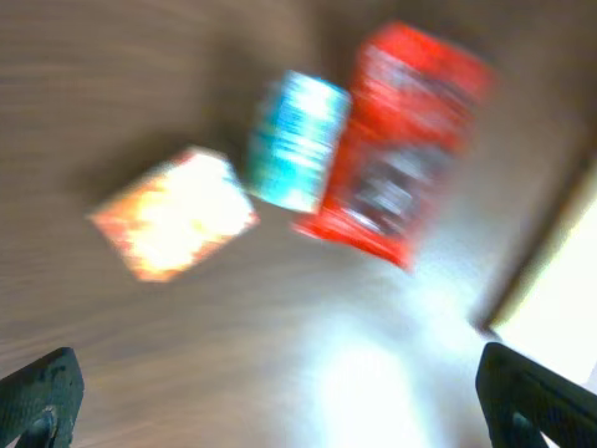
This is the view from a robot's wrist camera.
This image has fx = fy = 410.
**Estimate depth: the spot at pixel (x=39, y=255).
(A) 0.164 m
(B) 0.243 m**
(B) 0.243 m

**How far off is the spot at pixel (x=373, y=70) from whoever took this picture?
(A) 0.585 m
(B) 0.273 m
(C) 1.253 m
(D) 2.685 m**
(B) 0.273 m

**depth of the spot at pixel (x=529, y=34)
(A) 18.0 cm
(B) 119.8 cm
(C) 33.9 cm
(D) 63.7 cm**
(C) 33.9 cm

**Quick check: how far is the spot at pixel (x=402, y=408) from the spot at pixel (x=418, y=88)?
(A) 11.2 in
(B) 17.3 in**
(A) 11.2 in

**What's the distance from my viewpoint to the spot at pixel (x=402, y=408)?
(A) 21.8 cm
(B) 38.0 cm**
(B) 38.0 cm

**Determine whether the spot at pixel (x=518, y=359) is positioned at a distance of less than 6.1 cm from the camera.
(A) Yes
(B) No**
(B) No

